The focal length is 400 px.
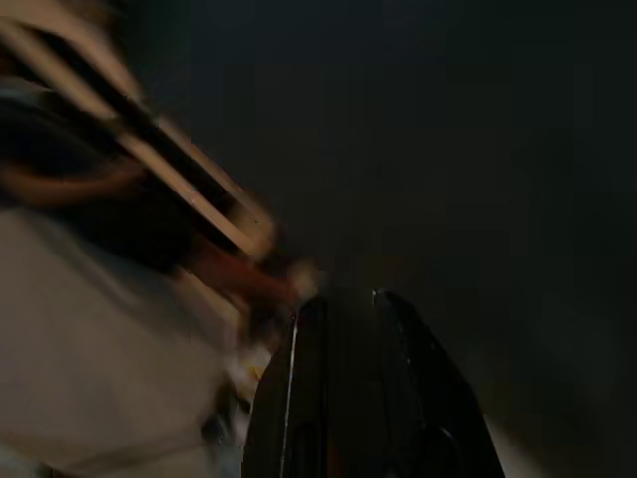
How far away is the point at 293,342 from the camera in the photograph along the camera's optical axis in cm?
8.6

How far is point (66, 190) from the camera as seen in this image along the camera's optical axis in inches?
34.98

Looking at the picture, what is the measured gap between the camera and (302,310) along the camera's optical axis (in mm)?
100

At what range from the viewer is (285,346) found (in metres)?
0.087

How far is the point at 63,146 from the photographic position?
0.910m

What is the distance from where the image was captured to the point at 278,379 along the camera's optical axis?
0.078 metres

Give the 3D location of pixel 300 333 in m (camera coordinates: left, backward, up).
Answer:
(0.004, -0.088, -0.022)

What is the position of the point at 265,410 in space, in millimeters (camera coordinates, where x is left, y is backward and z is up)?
(10, -73, -33)

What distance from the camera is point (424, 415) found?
69mm

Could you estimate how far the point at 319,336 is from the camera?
88mm

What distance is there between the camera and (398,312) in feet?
0.312
